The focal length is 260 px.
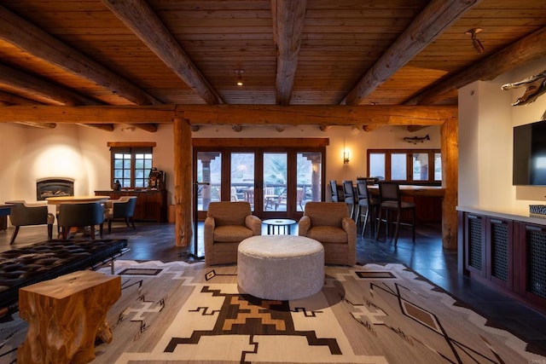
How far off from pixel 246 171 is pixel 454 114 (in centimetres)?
485

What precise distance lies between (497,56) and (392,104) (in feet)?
7.38

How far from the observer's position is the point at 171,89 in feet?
13.8

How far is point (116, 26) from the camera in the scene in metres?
2.45

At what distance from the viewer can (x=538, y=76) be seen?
2256 mm

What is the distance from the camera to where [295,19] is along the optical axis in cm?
197

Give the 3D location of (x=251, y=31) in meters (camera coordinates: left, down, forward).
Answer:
(0.21, -1.49, 2.52)

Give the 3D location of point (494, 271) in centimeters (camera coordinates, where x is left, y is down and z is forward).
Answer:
(-224, 91, 259)

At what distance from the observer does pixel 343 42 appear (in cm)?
273

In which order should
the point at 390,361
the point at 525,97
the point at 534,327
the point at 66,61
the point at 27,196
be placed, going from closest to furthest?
the point at 390,361 < the point at 534,327 < the point at 525,97 < the point at 66,61 < the point at 27,196

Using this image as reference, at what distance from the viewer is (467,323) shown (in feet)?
6.44

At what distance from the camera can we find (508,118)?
3090 millimetres

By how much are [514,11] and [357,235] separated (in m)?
3.80

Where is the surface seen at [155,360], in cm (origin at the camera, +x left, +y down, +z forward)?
(72, 109, 156)

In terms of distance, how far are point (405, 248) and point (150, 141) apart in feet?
21.9

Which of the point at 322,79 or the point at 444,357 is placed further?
the point at 322,79

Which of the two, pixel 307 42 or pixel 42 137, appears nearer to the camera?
pixel 307 42

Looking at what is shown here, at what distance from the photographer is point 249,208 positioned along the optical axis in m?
3.69

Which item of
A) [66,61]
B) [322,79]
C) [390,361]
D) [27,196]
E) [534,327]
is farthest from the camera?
[27,196]

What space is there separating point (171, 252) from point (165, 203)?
10.9 feet

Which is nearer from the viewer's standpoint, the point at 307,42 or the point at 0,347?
the point at 0,347

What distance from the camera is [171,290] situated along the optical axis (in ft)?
8.37

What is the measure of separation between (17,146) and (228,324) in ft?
24.2
